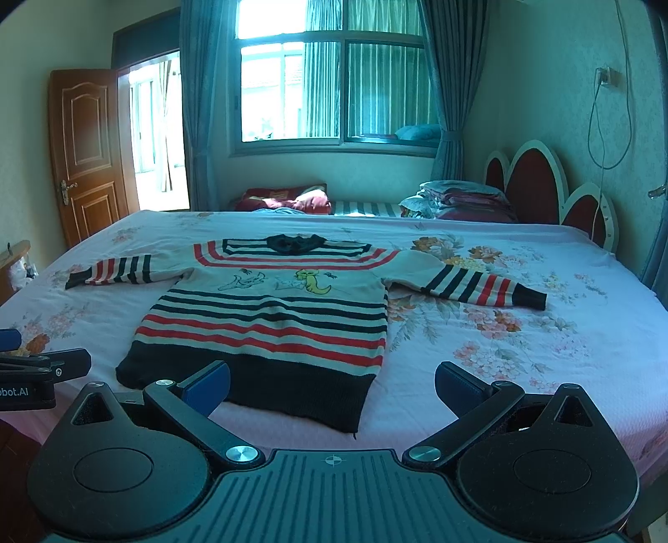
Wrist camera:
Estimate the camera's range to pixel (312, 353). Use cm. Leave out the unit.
46
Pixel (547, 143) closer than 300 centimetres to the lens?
yes
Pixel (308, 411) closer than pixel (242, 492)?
no
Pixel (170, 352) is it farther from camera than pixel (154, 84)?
no
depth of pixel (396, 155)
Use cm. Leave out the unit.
226
